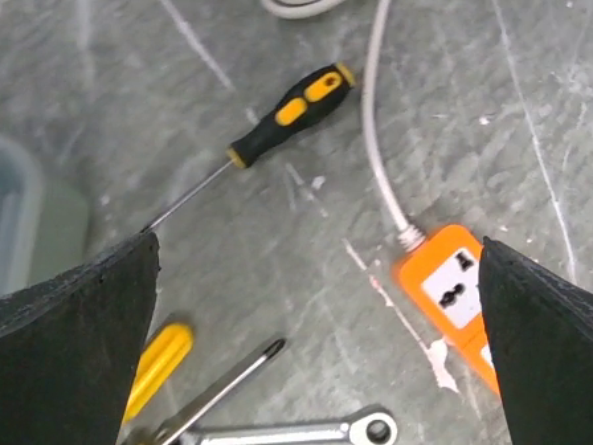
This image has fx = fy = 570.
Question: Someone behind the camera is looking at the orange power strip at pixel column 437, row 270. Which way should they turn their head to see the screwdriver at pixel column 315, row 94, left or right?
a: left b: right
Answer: a

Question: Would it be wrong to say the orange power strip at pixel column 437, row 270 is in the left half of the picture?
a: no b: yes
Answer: b

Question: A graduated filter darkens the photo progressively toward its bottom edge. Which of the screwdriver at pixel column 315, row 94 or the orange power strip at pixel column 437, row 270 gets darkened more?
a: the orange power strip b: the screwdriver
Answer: a

